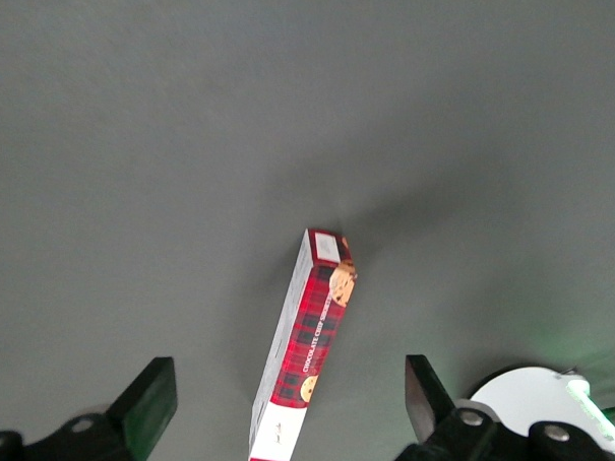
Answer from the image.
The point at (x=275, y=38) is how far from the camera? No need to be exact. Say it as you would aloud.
thirty-three centimetres
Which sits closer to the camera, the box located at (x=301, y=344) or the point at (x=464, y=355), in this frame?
the box located at (x=301, y=344)
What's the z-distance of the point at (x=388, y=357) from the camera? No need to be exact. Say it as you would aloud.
forty-six centimetres
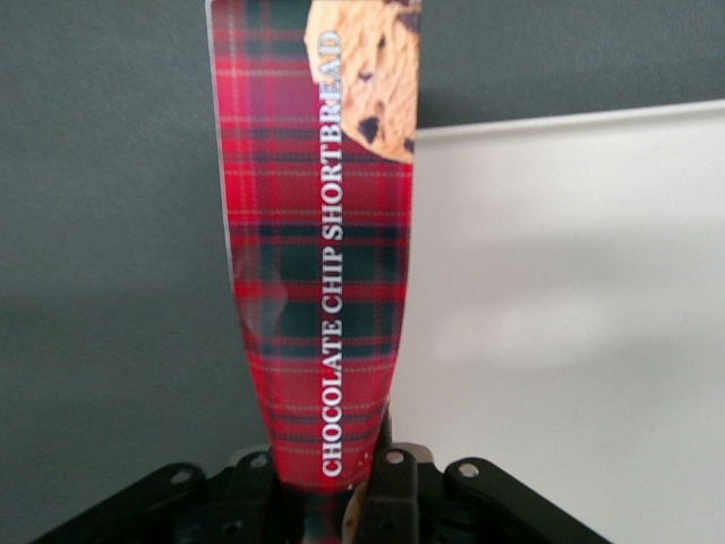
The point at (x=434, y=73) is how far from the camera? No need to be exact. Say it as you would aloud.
nineteen centimetres
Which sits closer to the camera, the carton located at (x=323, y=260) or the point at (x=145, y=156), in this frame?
the carton located at (x=323, y=260)
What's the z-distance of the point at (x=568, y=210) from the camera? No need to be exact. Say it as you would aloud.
twenty centimetres
